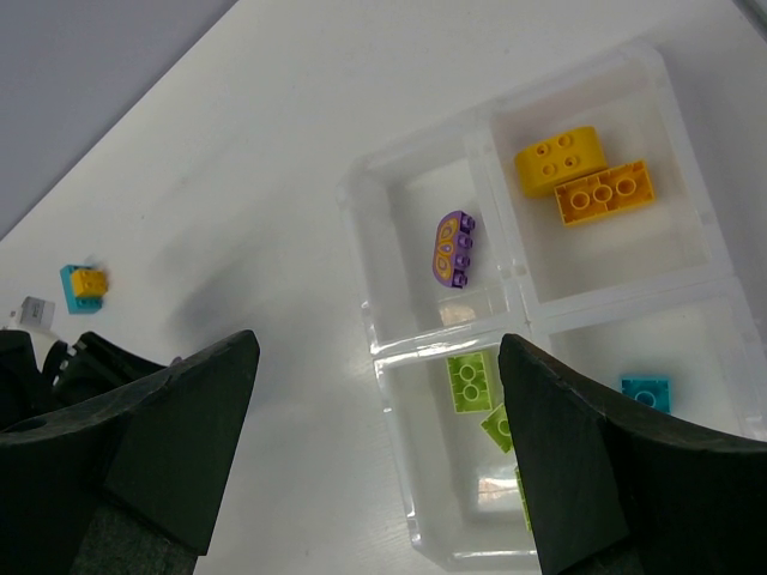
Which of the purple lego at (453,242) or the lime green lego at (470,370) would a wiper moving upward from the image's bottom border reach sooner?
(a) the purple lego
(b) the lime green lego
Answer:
b
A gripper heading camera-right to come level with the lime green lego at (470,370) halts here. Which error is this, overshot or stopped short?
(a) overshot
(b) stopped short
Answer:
b
